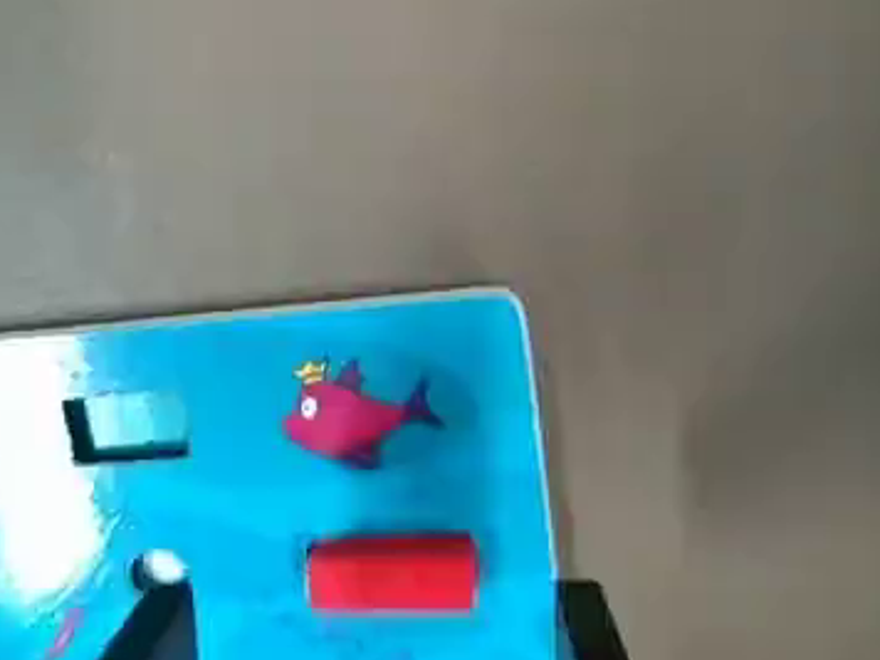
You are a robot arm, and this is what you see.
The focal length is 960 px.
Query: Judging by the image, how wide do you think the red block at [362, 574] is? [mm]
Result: 14mm
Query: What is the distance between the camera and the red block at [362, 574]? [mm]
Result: 184mm
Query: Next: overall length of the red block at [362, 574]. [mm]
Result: 33mm
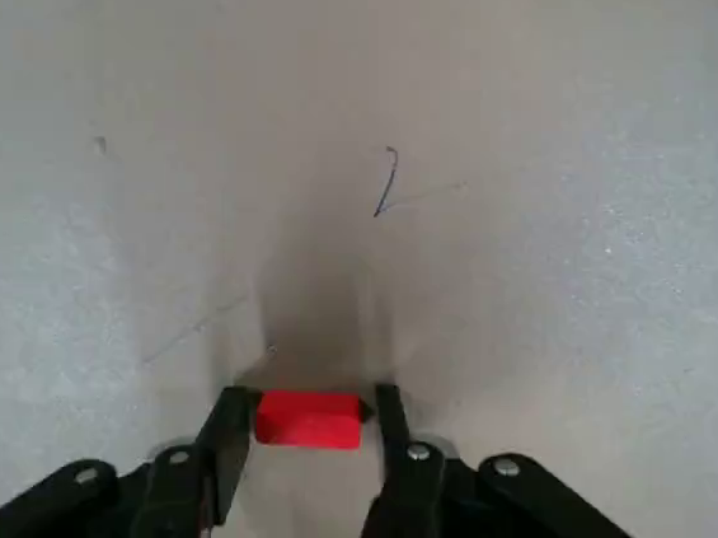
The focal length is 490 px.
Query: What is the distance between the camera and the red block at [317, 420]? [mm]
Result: 143mm
